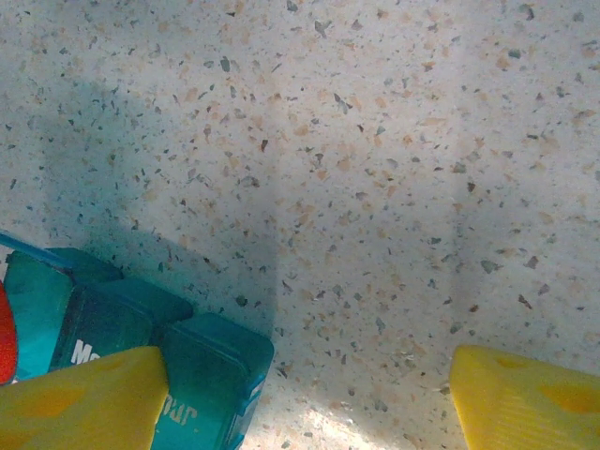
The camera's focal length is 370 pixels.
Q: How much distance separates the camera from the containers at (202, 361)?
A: 9.4 centimetres
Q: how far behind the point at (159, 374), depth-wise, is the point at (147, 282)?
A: 3.1 centimetres
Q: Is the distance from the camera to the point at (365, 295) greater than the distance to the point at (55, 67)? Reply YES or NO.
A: NO
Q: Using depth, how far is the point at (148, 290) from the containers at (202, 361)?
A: 3.3 centimetres
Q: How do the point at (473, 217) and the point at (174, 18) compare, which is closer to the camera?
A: The point at (473, 217)
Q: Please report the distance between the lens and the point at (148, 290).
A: 11.4 centimetres
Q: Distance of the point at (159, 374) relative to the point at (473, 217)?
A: 8.9 centimetres
